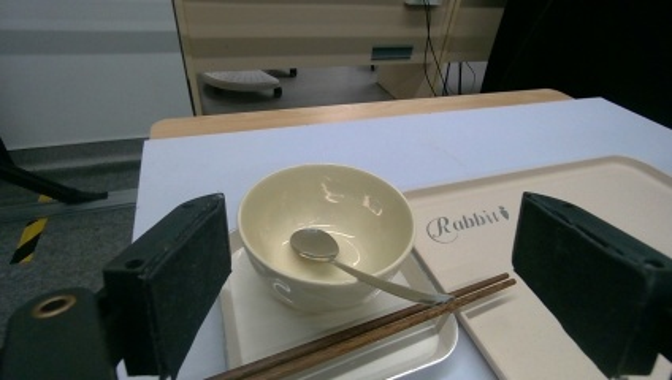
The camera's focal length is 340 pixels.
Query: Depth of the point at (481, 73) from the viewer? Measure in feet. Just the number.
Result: 6.0
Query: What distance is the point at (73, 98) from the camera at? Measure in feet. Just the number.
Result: 3.9
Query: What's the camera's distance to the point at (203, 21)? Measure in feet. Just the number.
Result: 4.0
